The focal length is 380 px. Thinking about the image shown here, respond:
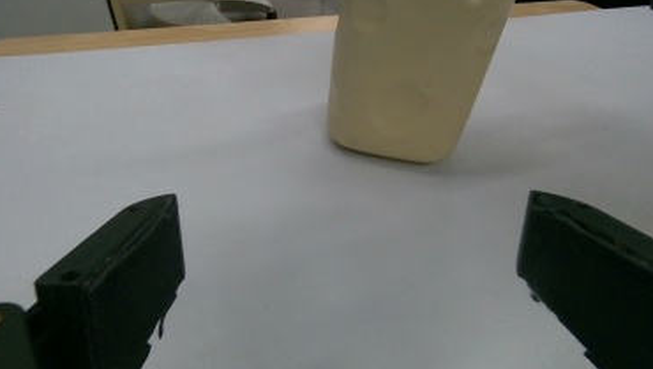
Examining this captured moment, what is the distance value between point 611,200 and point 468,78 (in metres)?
0.123

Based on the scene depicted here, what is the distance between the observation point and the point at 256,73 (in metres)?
0.321

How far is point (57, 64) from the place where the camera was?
30.5 centimetres

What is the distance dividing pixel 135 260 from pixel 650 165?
0.325m

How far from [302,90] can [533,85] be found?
204 millimetres

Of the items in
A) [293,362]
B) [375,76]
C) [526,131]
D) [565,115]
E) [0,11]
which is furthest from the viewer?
[0,11]

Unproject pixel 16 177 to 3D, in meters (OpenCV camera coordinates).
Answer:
(-0.178, -0.004, 0.210)

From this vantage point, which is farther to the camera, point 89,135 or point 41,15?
point 41,15

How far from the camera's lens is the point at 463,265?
193mm

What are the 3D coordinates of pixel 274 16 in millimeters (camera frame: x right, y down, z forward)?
(-270, -865, 1967)

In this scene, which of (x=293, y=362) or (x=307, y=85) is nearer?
(x=293, y=362)

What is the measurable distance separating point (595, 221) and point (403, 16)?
5.49 inches

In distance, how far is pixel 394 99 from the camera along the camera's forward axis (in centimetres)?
21.5

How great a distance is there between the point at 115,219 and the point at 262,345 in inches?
3.91

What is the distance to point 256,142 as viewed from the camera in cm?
25.2

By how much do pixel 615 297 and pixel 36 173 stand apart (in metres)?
0.265

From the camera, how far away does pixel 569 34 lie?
1.455ft

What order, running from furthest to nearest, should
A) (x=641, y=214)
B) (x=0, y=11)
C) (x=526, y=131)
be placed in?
(x=0, y=11) > (x=526, y=131) > (x=641, y=214)

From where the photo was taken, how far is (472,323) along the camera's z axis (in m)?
0.170

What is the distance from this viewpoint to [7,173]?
8.34 inches

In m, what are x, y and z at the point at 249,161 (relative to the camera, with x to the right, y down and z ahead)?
(-0.048, -0.014, 0.237)

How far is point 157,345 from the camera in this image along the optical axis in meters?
0.150

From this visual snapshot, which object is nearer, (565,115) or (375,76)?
(375,76)
